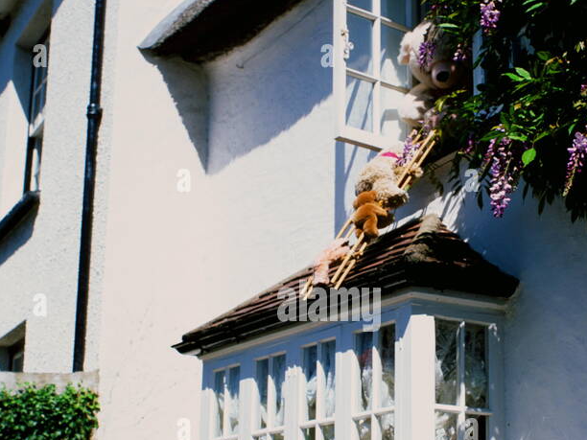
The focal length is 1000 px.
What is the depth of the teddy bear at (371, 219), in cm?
627.7
